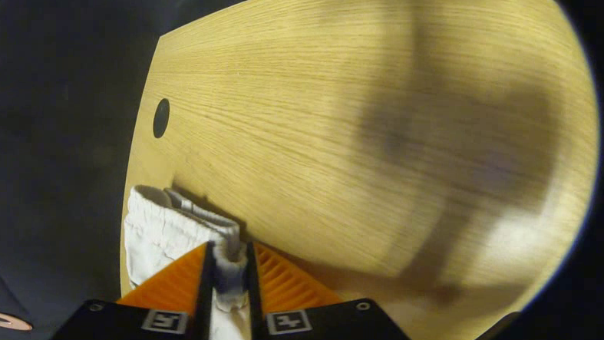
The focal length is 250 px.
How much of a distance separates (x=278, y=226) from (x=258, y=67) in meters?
0.118

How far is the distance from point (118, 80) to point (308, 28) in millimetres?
363

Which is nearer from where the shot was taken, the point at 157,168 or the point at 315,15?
the point at 315,15

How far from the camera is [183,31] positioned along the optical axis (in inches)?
10.26

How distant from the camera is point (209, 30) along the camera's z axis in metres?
0.208

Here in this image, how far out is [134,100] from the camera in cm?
33.9

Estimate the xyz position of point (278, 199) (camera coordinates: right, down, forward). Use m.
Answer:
(-0.012, 0.018, 0.136)

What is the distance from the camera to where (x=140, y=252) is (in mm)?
162

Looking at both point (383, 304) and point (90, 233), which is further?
point (90, 233)

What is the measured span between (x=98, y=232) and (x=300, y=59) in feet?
1.744

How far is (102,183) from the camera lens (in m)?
0.345

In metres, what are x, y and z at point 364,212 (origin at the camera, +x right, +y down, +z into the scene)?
(0.028, 0.021, 0.105)

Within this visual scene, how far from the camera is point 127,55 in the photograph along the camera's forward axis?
291 millimetres

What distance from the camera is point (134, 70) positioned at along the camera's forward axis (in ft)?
1.034

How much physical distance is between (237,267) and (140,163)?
29.7cm

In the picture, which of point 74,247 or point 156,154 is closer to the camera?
point 156,154

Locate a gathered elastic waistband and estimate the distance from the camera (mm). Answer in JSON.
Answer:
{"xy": [166, 217], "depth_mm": 148}

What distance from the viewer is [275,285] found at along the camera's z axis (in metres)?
0.096
